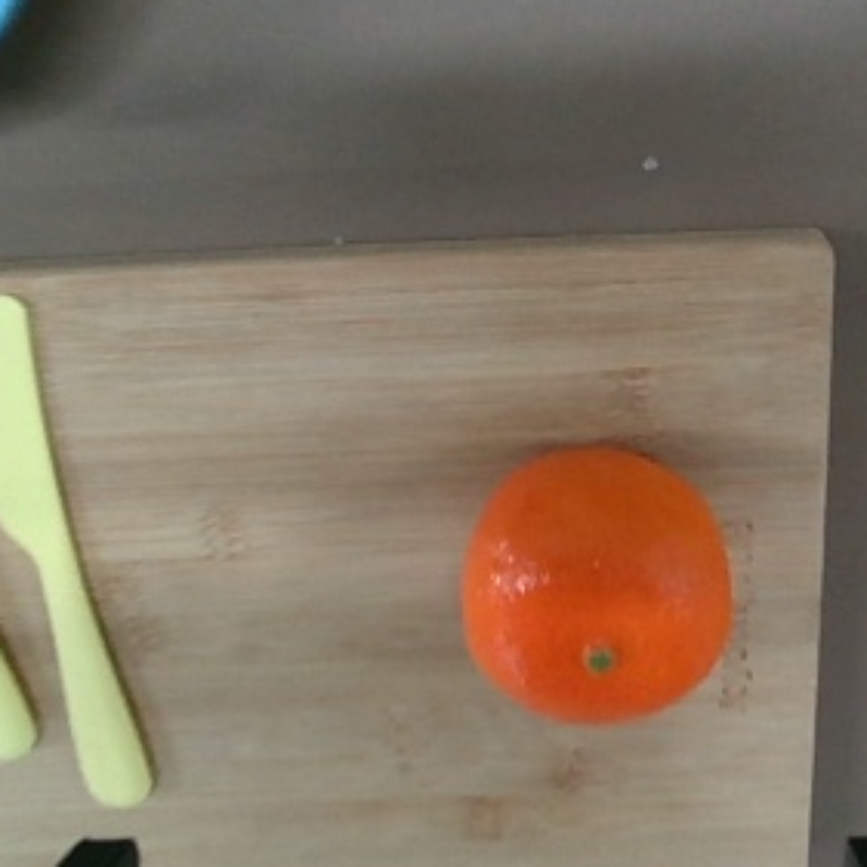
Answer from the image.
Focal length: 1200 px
Give your best guess for how wide the orange seen at column 600, row 578 is. 69 millimeters
